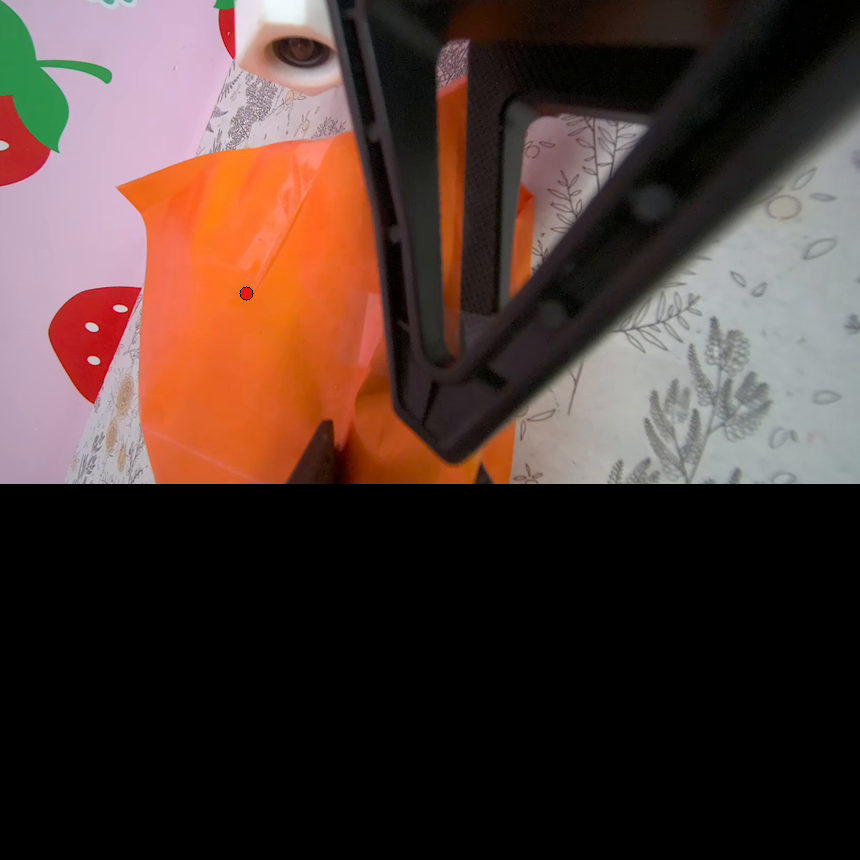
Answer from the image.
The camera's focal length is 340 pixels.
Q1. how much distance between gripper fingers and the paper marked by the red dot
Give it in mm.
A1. 68mm.

